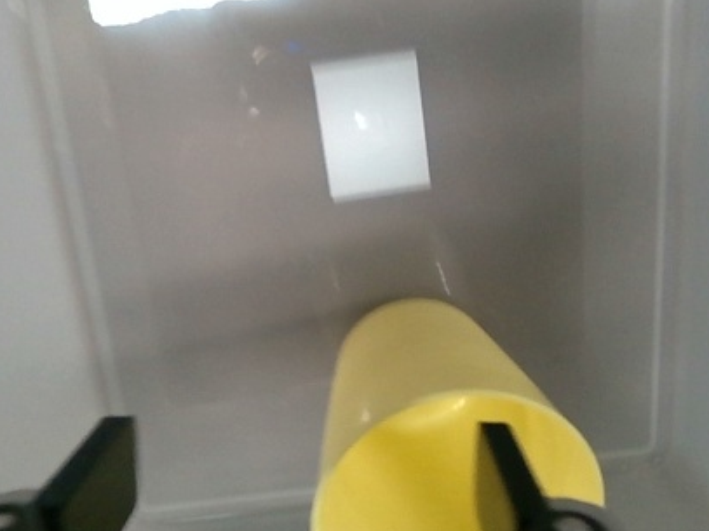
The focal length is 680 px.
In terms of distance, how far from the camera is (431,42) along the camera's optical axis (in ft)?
0.731

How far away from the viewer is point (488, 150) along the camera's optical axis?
23.7 cm

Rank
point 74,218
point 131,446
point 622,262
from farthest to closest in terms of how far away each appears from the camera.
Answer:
point 622,262, point 74,218, point 131,446

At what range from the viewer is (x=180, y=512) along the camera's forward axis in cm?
27.6

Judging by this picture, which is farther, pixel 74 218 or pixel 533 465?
pixel 74 218

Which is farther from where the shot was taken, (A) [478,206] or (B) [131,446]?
(A) [478,206]

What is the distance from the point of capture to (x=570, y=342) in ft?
0.864

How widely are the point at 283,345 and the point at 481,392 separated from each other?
10.4 centimetres

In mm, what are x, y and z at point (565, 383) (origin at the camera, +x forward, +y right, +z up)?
(269, 83, -46)

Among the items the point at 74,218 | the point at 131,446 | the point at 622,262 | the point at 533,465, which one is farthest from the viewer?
the point at 622,262

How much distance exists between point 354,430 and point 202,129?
0.378 feet

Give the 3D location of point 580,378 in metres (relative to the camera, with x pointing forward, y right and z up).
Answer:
(0.269, 0.089, -0.044)

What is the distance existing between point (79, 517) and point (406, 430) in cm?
15.5

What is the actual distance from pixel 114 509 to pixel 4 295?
117mm

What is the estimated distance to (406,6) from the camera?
21.8 cm

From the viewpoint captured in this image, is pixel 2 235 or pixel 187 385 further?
pixel 187 385

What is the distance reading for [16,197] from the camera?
22.2 cm

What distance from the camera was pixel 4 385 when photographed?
0.235 metres

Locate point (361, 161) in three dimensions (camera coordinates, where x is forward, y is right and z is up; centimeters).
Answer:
(23.5, 0.2, 3.7)

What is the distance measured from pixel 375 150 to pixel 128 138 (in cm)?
8.5

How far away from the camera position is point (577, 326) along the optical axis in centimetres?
26.2

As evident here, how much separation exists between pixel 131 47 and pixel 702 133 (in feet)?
0.638

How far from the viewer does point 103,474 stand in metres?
0.137
